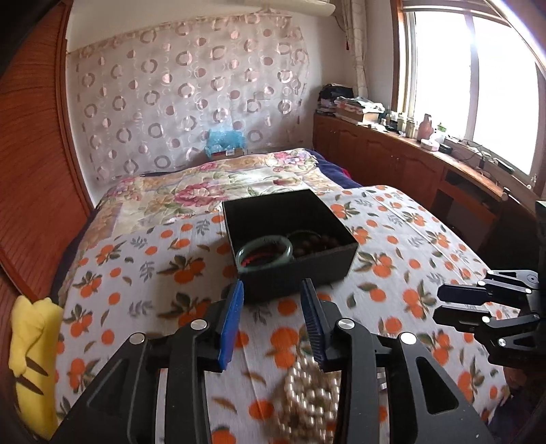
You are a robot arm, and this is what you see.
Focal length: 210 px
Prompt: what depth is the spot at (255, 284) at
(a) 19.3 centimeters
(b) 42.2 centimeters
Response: (a) 19.3 centimeters

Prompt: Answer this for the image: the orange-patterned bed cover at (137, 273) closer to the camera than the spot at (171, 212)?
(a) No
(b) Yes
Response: (b) Yes

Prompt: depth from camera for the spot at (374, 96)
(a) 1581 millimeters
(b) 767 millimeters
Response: (a) 1581 millimeters

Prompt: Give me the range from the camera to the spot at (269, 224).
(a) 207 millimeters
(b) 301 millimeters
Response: (b) 301 millimeters

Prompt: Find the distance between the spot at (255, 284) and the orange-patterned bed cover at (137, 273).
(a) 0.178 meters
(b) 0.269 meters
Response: (a) 0.178 meters

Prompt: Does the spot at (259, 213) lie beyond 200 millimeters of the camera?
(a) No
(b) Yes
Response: (b) Yes

